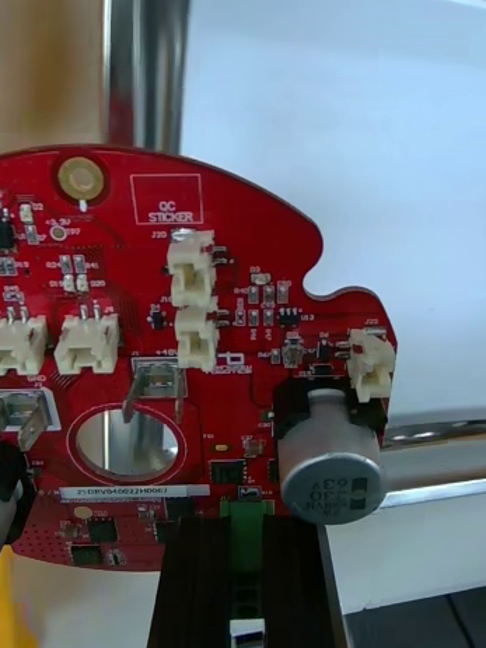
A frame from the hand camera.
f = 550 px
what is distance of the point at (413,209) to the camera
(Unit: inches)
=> 9.7in.
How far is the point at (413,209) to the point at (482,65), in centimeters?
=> 6.8cm.
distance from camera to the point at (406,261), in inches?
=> 10.2in.
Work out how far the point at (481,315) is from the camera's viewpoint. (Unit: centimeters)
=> 28.3cm.
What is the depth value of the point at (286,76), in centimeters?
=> 20.8cm.
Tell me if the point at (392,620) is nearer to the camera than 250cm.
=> Yes.
